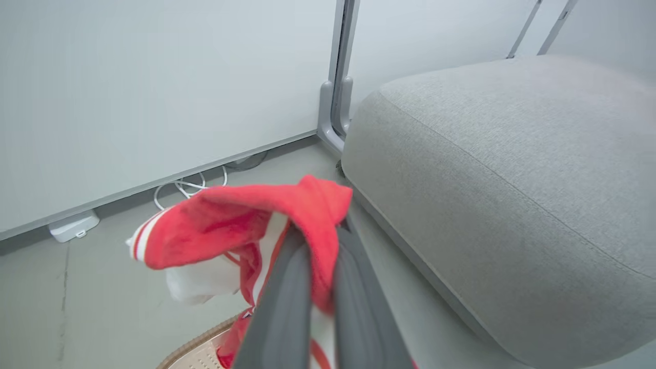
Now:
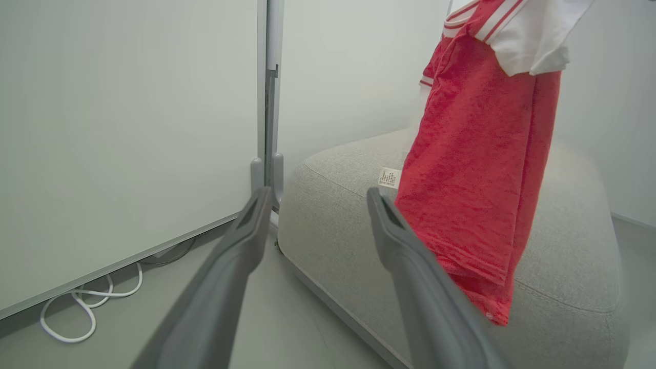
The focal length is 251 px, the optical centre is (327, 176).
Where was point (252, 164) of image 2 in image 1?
[322, 87]
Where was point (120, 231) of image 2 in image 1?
[211, 137]
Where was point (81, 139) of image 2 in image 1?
[181, 51]
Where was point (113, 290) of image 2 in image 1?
[205, 184]
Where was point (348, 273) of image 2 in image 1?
[406, 201]
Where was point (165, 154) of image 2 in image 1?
[248, 71]
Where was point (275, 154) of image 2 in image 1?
[346, 77]
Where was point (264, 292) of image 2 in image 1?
hidden
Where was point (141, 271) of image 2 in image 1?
[226, 173]
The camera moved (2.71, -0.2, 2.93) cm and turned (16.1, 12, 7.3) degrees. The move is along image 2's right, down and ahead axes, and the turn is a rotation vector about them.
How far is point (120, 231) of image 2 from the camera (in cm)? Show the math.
Match in image 1: (211, 137)
Lens distortion: too large to triangulate
Depth by eye ≈ 52.3 cm
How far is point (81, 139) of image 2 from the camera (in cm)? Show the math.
Match in image 1: (181, 51)
Lens distortion: too large to triangulate
Depth by eye ≈ 42.0 cm
